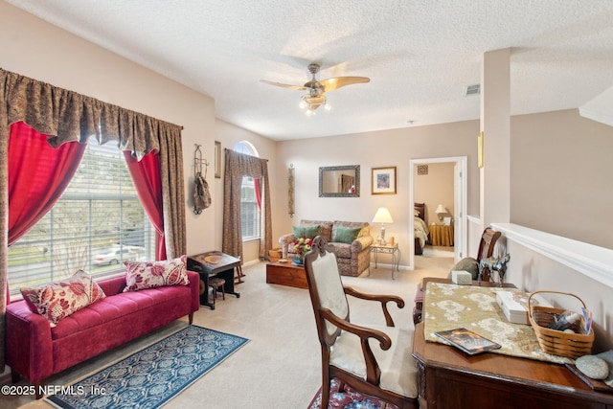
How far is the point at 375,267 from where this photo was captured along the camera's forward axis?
5539 mm

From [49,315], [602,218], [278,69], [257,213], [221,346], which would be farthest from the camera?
[257,213]

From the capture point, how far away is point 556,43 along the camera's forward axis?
2.44 m

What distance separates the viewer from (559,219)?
166 inches

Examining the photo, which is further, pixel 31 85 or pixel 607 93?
pixel 607 93

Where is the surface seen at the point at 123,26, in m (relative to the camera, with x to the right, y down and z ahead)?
(-1.54, -1.49, 2.31)

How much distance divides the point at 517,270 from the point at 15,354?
12.0 feet

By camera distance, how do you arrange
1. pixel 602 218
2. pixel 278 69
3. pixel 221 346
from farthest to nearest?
pixel 602 218, pixel 278 69, pixel 221 346

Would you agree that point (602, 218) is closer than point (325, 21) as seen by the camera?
No

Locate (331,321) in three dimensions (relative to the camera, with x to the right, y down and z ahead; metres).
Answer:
(0.13, 0.61, 1.44)

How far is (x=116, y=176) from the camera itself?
294 centimetres

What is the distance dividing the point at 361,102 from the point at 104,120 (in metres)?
3.11

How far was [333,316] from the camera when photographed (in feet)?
4.80

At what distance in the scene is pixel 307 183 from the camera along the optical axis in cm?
627

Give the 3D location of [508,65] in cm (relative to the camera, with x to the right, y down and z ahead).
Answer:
(187, -129, 256)

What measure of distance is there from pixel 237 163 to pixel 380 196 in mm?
2882

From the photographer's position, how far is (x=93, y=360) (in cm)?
231

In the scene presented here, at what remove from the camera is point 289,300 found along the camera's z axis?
3.69 m

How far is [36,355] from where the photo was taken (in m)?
1.81

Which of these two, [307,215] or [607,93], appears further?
[307,215]

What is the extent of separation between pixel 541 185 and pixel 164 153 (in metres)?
5.42

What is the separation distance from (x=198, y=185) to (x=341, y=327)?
2.87 metres

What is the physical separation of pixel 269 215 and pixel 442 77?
4093 millimetres
